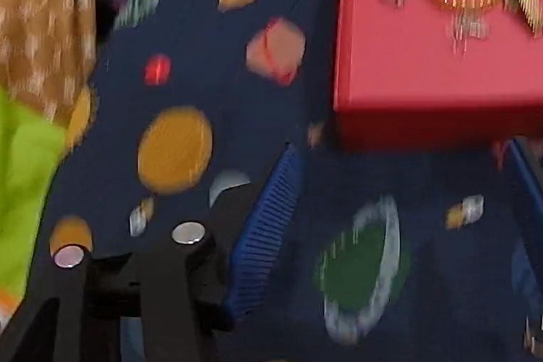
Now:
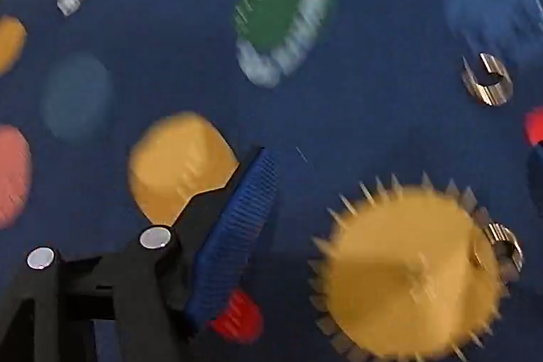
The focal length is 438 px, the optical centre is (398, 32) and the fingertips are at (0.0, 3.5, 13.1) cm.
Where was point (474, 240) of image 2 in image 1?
out of view
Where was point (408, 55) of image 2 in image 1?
[476, 317]
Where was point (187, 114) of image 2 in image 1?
out of view
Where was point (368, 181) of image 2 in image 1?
out of view
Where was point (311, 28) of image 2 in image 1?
[386, 289]
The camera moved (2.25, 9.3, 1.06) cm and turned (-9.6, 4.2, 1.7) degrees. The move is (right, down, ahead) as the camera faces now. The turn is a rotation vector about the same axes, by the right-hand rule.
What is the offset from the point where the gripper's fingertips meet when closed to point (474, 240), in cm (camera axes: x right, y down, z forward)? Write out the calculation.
In image 1: out of view, so can't triangulate
Depth: about 14.3 cm
Right of the camera: about 2.7 cm
Down from the camera: about 7.5 cm
Offset = (right, down, depth) - fingertips = (2.7, 7.5, 14.3) - (0.0, 3.5, 13.1) = (2.7, 4.0, 1.2) cm
Between the fingers? no
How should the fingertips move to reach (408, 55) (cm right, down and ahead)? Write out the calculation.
In image 1: (476, 317)
Lens distortion: too large to triangulate
Depth: about 18.4 cm
Right of the camera = (x - centre x) * depth / focal length = (408 - 398) * 18.4 / 438 = 0.4 cm
Down from the camera = (y - centre y) * depth / focal length = (55 - 32) * 18.4 / 438 = 1.0 cm
Offset = (right, down, depth) - fingertips = (0.4, 1.0, 18.4) - (0.0, 3.5, 13.1) = (0.4, -2.5, 5.3) cm
Between the fingers? no
